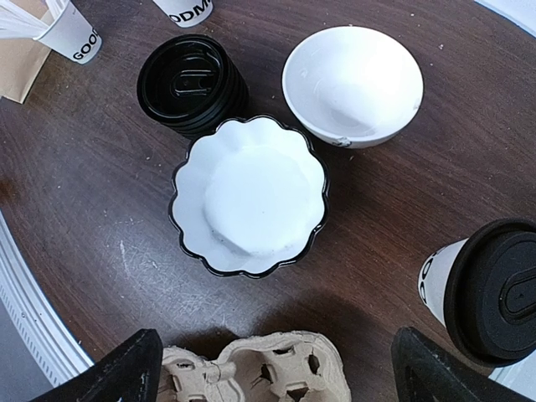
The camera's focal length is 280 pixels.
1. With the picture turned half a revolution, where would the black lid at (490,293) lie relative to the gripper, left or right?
left
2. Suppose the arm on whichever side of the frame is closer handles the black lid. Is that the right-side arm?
yes
